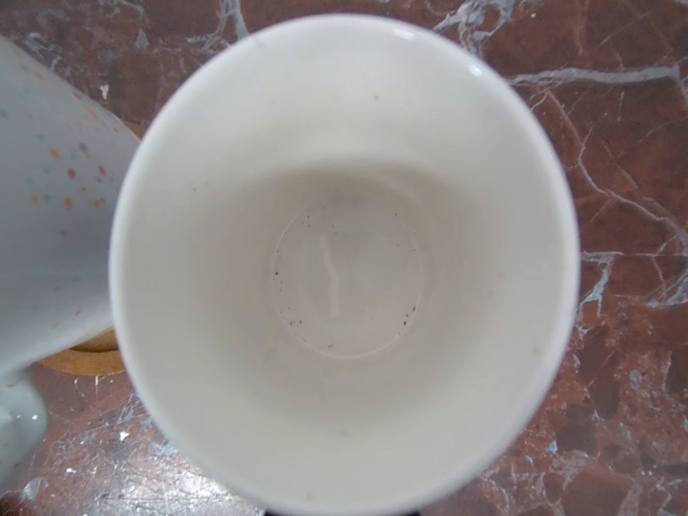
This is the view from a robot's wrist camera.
Estimate the camera's range to point column 93, row 32. Answer in centimetres. Digits only. 14.6
What distance separates point column 172, row 81 from the camera in centimetres? Digits only. 14.8
Checking: how far is point column 438, row 31 from my camera right now in centimetres? Digits only. 15.8
Compute the depth of point column 595, row 295 in camera coordinates. Answer in centimetres. Digits only. 16.3
